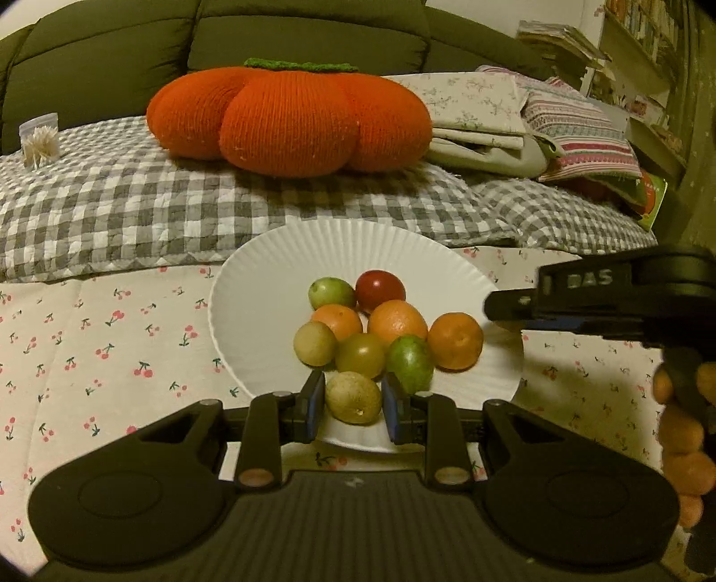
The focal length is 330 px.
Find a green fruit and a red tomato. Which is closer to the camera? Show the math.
Green fruit: pixel (408, 360), depth ≈ 18.2 cm
Red tomato: pixel (376, 288), depth ≈ 23.9 cm
Comparison: 18.2 < 23.9
Closer: green fruit
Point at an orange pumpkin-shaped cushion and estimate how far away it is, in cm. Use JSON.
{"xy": [282, 124], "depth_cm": 25.5}
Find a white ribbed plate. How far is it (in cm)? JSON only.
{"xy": [259, 304], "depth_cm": 21.8}
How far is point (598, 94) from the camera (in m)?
1.019
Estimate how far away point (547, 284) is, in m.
0.136
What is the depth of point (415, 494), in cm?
5.5
